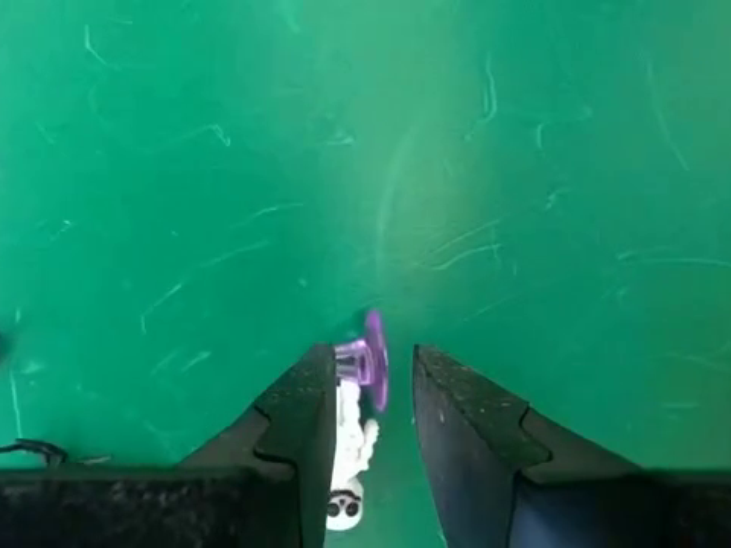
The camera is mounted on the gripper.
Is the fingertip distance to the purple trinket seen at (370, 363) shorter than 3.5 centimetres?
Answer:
yes
